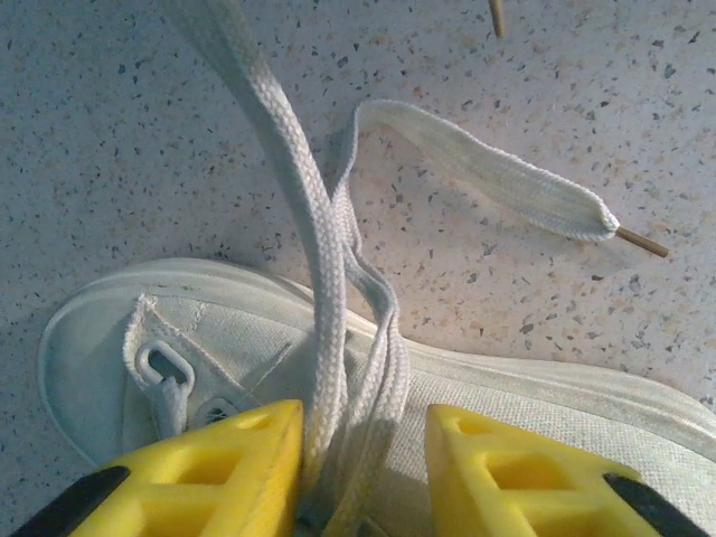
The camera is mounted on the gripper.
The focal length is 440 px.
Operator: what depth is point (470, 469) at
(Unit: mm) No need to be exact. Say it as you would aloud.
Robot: Sixty-four millimetres.
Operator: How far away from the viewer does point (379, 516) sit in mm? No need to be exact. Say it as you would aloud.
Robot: Ninety-two millimetres.
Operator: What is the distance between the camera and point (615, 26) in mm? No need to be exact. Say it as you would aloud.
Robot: One hundred forty-six millimetres.
